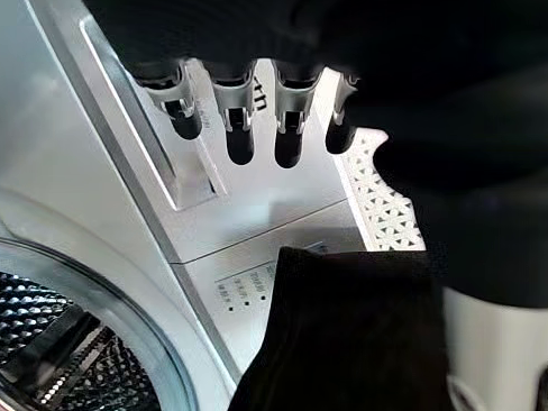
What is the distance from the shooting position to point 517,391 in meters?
0.077

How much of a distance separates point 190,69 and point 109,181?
0.335 feet

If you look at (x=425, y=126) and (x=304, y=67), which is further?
(x=304, y=67)

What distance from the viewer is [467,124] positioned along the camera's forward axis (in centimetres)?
6.0

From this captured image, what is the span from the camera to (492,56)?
0.181 ft

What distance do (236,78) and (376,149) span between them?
0.215 ft

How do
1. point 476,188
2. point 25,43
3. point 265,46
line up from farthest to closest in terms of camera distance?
1. point 25,43
2. point 265,46
3. point 476,188

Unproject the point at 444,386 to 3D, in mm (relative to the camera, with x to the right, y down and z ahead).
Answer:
(69, 74, 143)

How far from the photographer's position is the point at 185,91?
0.143m

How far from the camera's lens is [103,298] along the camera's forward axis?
0.304m

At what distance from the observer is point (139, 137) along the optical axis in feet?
0.814

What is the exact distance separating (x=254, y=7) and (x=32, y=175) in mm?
262

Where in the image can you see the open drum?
(21, 356)

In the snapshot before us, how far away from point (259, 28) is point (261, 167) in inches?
6.80

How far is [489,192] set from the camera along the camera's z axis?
62 millimetres

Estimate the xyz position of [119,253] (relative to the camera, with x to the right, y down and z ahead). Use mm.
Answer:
(-123, 38, 282)

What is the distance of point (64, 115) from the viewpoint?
24.5 centimetres
